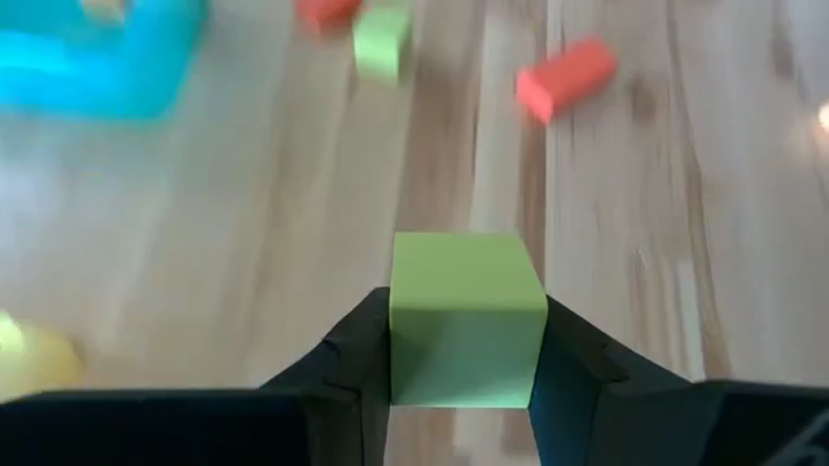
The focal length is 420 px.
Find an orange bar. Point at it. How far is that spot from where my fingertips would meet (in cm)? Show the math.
Where the fingertips would meet: at (456, 310), depth: about 11.0 cm
Orange bar: at (562, 79), depth: about 26.5 cm
Ahead = object depth - fingertip depth = 26.5 - 11.0 = 15.5 cm
Right of the fingertips: about 8.2 cm
Down from the fingertips: about -11.9 cm
Straight-line distance = sqrt(ahead^2 + right^2 + down^2) = sqrt(15.5^2 + 8.2^2 + (-11.9)^2) = 21.2 cm
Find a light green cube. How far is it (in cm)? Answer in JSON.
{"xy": [468, 306], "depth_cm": 8.3}
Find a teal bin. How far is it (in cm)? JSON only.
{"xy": [87, 66], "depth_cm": 19.4}
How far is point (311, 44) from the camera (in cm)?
28.1
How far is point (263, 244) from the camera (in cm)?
23.3
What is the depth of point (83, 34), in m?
0.272
